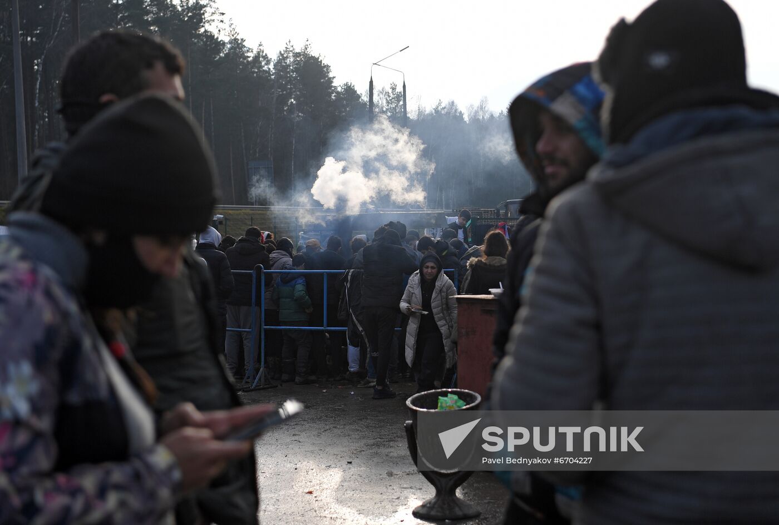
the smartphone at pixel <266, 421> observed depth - 1.57 m.
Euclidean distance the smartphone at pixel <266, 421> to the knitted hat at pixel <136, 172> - 0.40 m.
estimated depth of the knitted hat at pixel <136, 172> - 1.47 m.
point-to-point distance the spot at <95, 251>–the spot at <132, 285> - 0.07 m.
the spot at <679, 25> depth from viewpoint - 1.51 m.
